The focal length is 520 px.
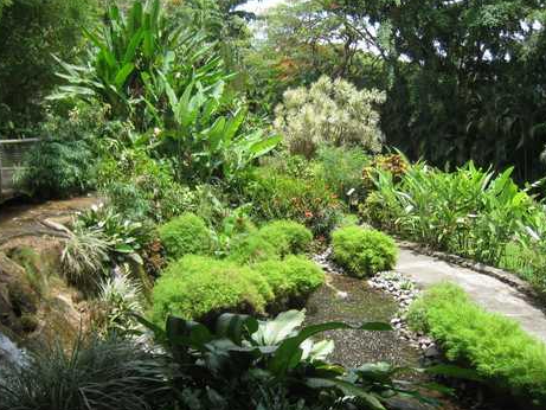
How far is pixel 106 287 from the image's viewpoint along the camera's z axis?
5.62 m

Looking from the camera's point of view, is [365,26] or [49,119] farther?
[365,26]

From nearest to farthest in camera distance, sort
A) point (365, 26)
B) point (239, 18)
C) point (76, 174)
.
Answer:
1. point (76, 174)
2. point (365, 26)
3. point (239, 18)

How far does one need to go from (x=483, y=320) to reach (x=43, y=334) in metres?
4.14

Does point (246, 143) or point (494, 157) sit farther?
point (494, 157)

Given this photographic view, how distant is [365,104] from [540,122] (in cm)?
464

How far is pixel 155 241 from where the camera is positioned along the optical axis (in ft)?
22.3

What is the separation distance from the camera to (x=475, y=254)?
9.16 m

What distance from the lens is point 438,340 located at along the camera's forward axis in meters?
5.60

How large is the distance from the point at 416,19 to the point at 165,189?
37.9 feet

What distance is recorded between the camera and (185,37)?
1078 centimetres

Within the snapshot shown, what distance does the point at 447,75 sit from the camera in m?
16.3

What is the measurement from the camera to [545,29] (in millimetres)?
12742

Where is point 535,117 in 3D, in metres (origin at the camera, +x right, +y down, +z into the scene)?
(6.86, -2.27, 13.60)

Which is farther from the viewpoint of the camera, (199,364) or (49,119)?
(49,119)

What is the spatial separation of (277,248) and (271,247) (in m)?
0.21

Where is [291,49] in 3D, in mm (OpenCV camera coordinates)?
(740, -6045, 20492)

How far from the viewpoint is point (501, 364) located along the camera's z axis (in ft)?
15.1

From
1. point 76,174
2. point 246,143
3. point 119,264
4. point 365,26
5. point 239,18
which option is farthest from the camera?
point 239,18

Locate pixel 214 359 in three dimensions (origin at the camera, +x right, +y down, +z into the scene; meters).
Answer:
(-0.31, 0.84, 2.82)

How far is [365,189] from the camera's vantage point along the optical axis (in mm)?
12563

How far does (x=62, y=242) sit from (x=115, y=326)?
1065mm

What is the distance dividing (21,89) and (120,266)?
6574 millimetres
